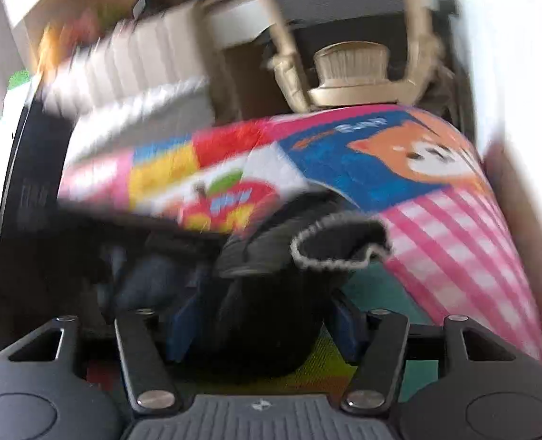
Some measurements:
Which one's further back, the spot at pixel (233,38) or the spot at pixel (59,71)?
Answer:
The spot at pixel (59,71).
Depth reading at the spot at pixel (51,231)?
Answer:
It's about 0.158 meters away.
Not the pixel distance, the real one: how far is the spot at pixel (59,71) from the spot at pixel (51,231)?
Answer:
I get 2.028 meters.
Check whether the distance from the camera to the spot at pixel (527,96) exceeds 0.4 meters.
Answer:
No
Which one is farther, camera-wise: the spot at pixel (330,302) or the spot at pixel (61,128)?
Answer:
My answer is the spot at pixel (61,128).
